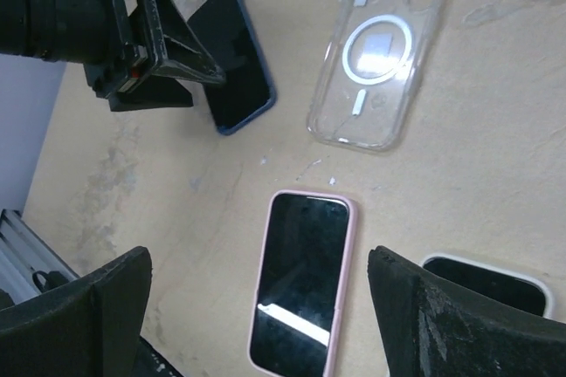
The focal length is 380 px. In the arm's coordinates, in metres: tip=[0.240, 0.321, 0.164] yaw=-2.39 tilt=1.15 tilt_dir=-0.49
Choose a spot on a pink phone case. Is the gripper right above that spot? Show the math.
Pink phone case: pixel (286, 191)
Where the gripper would land: (387, 263)
Gap right in the picture: about -0.076 m
Gap up in the picture: about 0.060 m
Picture right, in the arm's axes = (cos(yaw), sin(yaw)) = (cos(-2.39), sin(-2.39)) = (-0.731, -0.683)
Picture up, in the arm's axes = (-sin(yaw), cos(yaw)) = (0.683, -0.731)
Move = gap right * picture right + gap up * picture up = -0.076 * (-0.731, -0.683) + 0.060 * (0.683, -0.731) = (0.097, 0.008) m
Target = tip + move = (0.240, 0.321) + (0.097, 0.008) = (0.337, 0.329) m
Distance to move = sqrt(0.097^2 + 0.008^2) = 0.097 m
Lined up (within 0.02 m)? 0.097 >= 0.02, so no
